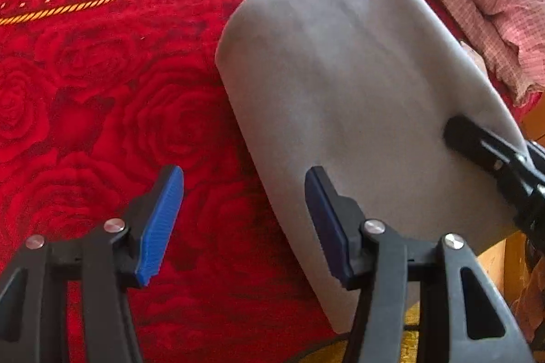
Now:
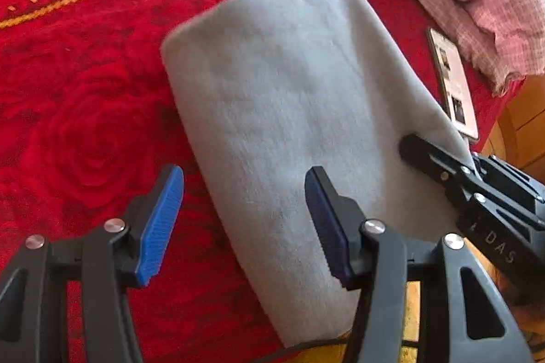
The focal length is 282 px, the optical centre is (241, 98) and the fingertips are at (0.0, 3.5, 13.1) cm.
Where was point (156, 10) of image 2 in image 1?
[226, 7]
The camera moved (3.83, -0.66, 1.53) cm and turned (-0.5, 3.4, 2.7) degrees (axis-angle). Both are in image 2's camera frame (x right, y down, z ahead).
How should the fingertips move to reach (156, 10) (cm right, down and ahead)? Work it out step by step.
Match in image 1: (226, 7)
Lens distortion: too large to triangulate
Depth by eye ≈ 21.4 cm
Right of the camera ≈ -6.9 cm
Down from the camera ≈ -7.2 cm
Offset = (right, down, depth) − fingertips = (-6.9, -7.2, 21.4) − (0.0, 3.5, 13.1) = (-6.9, -10.7, 8.3) cm
Would closing now pinch that exact spot? no
